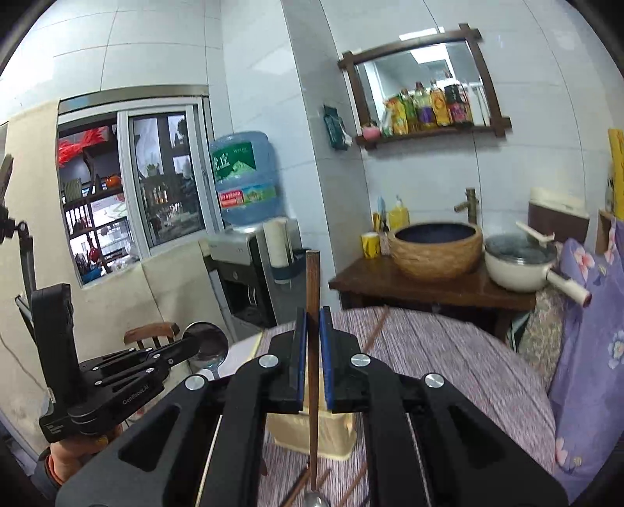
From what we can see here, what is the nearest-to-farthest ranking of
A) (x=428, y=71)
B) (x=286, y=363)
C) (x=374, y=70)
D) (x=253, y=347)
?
1. (x=286, y=363)
2. (x=253, y=347)
3. (x=428, y=71)
4. (x=374, y=70)

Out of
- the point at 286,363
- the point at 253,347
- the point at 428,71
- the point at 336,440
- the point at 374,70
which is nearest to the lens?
the point at 286,363

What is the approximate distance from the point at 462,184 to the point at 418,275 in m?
0.520

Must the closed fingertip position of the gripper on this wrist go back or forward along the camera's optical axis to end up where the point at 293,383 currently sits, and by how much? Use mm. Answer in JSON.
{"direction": "back", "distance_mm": 58}

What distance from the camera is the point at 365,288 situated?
868mm

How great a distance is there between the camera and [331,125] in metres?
0.912

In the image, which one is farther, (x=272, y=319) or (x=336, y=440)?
(x=272, y=319)

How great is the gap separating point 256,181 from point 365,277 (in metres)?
0.575

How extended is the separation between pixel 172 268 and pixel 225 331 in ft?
1.421

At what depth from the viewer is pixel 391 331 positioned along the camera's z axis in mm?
568

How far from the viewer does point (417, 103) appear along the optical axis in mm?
835

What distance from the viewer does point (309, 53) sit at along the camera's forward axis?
82.9cm

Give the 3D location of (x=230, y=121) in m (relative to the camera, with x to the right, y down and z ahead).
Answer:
(-0.439, -0.713, 1.110)

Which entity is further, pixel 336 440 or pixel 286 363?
pixel 336 440

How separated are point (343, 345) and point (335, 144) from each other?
0.985 meters

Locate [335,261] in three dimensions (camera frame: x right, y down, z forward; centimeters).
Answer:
(10.6, 3.5, 102.3)

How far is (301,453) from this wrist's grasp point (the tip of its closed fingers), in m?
0.332

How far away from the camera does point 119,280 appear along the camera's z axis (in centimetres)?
73.8

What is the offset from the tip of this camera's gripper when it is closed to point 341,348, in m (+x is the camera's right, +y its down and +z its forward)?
(0.011, 0.001, -0.042)

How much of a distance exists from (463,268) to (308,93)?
0.902 metres

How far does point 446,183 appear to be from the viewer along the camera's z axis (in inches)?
37.46

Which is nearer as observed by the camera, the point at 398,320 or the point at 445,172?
the point at 398,320

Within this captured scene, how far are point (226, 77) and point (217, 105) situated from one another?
0.215 m

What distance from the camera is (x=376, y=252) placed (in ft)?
3.710

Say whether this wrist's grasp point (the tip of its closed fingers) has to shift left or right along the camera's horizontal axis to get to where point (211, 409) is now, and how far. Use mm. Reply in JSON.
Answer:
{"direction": "left", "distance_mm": 34}

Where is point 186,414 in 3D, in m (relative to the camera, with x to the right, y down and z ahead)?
(-0.036, 0.047, 0.051)

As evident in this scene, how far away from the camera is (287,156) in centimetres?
96.7
